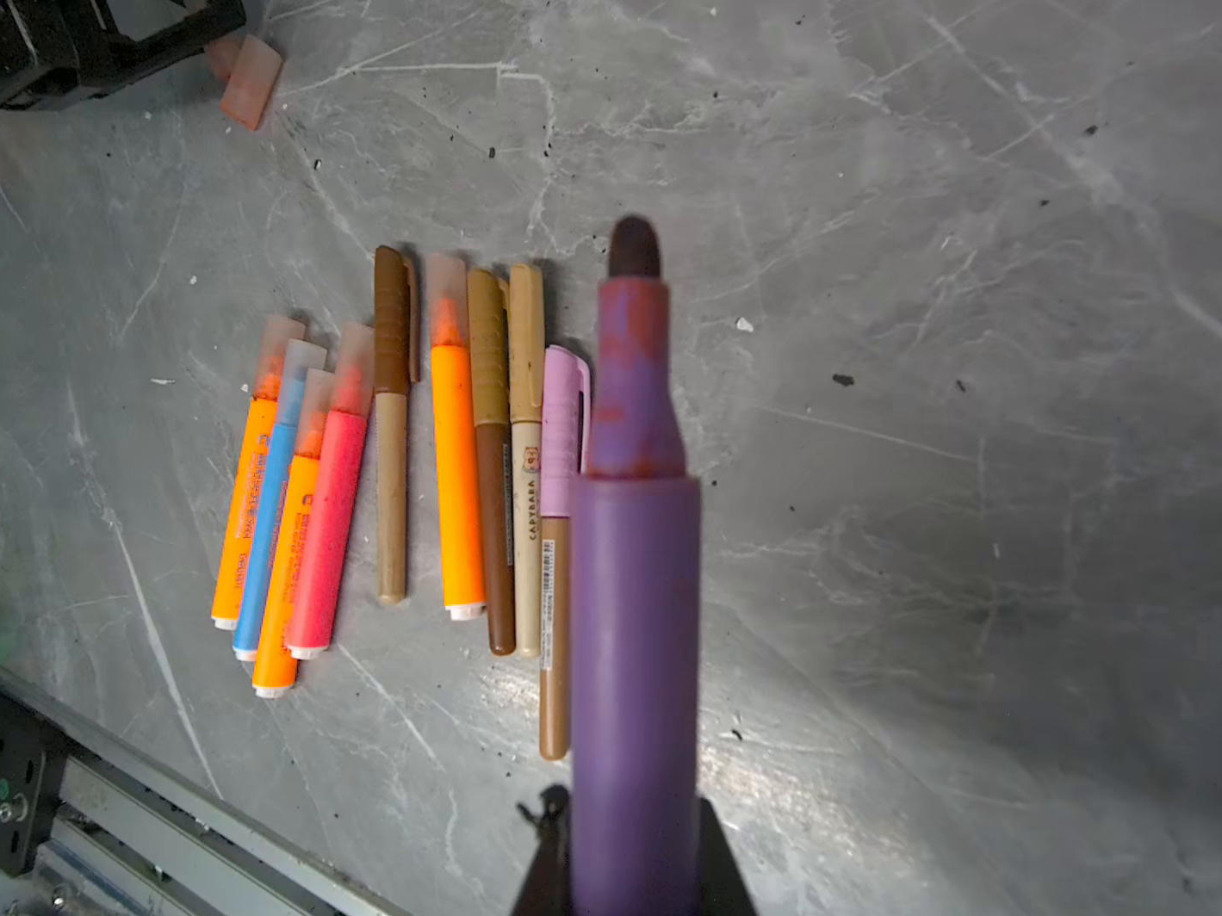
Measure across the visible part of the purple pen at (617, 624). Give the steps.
True size ~ 1.4 cm
Edge pixels: (572, 624), (699, 625)
Size in pixels = sqrt((699 - 572)**2 + (625 - 624)**2) = 127 px
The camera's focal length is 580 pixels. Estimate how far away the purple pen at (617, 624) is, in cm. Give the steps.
Depth = focal length * true size / size in pixels = 580 * 1.4 / 127 = 6.4 cm
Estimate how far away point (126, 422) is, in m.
0.31
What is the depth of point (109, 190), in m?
0.33
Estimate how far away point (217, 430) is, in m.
0.28
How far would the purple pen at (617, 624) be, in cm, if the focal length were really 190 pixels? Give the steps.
Depth = focal length * true size / size in pixels = 190 * 1.4 / 127 = 2.1 cm
